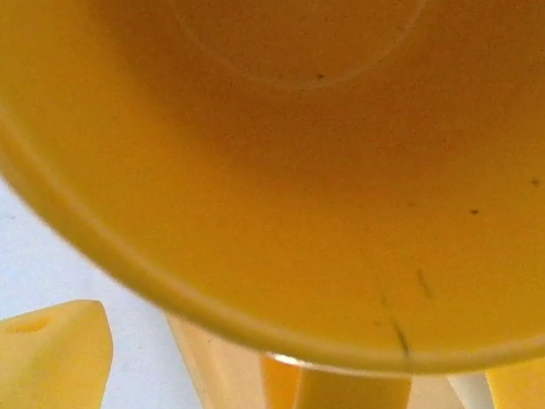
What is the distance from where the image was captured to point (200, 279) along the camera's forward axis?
0.127ft

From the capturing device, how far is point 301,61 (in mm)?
119

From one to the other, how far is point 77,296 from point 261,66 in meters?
0.087

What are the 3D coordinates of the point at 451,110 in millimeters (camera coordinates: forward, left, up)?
(86, -32, 17)

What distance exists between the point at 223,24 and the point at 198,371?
3.92 inches

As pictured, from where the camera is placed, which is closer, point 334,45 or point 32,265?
point 334,45

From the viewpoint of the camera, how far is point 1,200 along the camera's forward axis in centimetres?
13.6

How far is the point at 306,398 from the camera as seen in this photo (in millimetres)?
65

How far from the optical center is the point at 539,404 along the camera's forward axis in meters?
0.076

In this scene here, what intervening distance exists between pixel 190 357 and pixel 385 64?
0.099 metres

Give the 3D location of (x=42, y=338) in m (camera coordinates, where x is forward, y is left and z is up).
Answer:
(0.079, 0.035, -0.020)

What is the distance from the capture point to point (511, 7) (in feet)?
0.287

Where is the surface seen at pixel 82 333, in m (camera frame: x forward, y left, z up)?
(0.087, 0.032, -0.022)

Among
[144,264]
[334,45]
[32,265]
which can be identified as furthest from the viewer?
[32,265]

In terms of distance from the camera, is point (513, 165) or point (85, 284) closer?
point (513, 165)

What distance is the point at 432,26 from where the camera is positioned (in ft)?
0.367

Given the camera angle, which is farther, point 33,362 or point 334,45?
point 334,45

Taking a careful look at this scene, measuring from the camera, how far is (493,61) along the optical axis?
0.087 meters

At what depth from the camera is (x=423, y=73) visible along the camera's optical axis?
0.105m

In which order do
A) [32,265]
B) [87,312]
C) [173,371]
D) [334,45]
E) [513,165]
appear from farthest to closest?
[173,371], [32,265], [334,45], [87,312], [513,165]

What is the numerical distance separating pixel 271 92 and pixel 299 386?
2.83 inches

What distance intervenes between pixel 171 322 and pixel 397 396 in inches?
3.66
